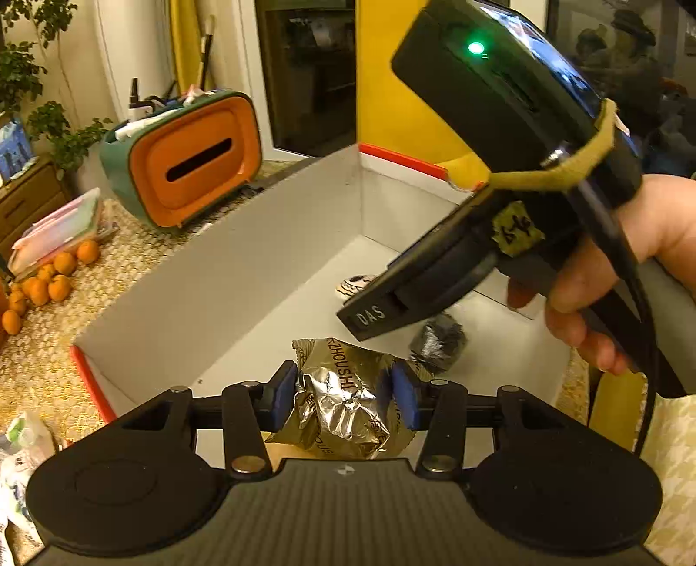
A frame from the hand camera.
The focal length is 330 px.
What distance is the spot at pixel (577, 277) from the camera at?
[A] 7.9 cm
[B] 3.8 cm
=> [A] 7.9 cm
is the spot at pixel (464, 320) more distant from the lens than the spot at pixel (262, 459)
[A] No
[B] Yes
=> [B] Yes
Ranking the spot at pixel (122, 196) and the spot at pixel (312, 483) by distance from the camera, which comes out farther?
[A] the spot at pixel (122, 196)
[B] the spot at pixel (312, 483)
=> [A] the spot at pixel (122, 196)
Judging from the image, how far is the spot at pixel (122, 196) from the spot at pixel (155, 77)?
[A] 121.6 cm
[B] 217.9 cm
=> [A] 121.6 cm
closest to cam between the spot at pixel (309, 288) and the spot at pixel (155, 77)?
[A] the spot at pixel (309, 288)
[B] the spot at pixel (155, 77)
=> [A] the spot at pixel (309, 288)
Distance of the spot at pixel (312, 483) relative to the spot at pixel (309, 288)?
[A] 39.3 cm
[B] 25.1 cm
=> [B] 25.1 cm
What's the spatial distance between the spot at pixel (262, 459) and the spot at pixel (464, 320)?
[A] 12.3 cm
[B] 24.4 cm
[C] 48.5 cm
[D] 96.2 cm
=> [B] 24.4 cm
